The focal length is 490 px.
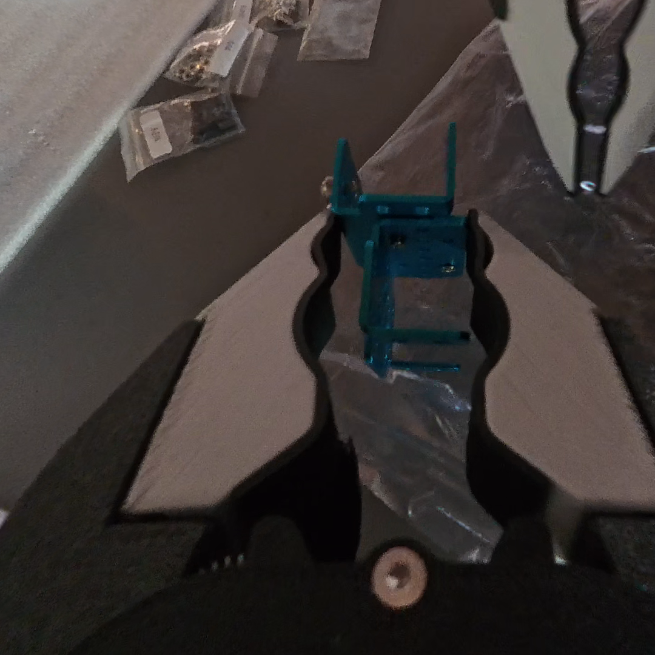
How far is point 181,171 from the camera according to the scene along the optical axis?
0.243 meters

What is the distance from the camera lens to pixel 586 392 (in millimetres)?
74

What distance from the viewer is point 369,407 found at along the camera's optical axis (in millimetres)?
183

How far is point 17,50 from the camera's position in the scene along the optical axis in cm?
29.8

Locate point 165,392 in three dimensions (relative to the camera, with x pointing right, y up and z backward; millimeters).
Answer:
(-25, -9, -85)

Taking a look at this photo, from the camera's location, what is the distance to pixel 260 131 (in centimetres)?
23.9

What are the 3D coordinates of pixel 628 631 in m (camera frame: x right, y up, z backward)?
(0.030, -0.029, -0.048)

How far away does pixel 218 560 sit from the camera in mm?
70

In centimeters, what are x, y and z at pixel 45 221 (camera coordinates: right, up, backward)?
(-13.1, 5.5, -25.3)

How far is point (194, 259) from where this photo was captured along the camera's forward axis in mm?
223

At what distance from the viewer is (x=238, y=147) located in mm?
239

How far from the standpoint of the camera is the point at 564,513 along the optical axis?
2.51 inches
